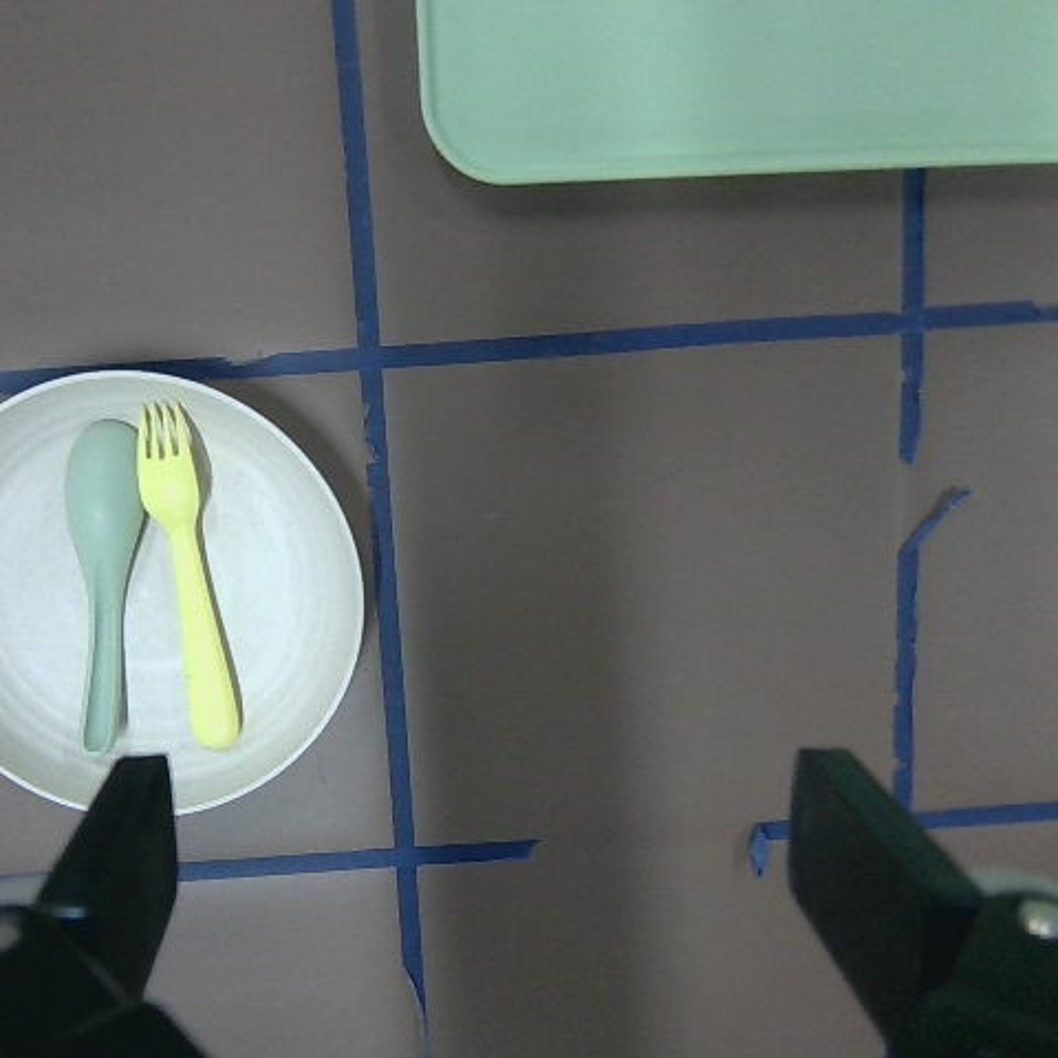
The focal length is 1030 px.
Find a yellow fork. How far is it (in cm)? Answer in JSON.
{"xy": [170, 490], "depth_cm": 43.4}
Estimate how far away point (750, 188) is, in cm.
43.5
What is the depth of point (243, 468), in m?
0.452
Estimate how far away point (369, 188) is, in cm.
43.4
